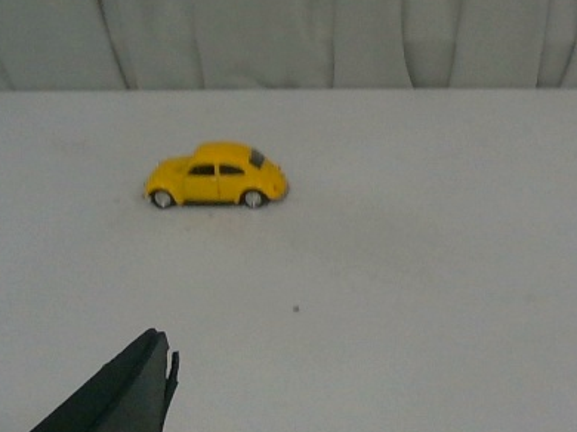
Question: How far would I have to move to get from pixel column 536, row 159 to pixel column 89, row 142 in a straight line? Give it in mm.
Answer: 472

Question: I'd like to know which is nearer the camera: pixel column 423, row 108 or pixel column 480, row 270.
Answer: pixel column 480, row 270

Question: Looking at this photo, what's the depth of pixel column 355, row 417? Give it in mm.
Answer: 338

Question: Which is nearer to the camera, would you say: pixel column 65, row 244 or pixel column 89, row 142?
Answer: pixel column 65, row 244

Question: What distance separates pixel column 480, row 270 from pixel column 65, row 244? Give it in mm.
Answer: 330

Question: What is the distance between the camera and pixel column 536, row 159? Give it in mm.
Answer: 581

